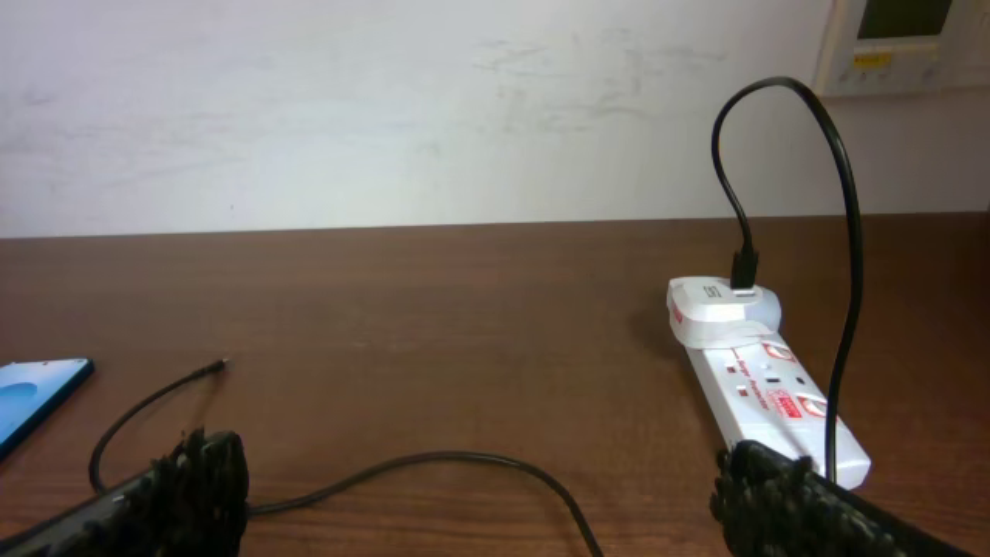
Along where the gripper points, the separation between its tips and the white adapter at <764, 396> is 18 centimeters.
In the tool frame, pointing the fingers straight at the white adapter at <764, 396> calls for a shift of 17 centimeters to the right and 12 centimeters down.
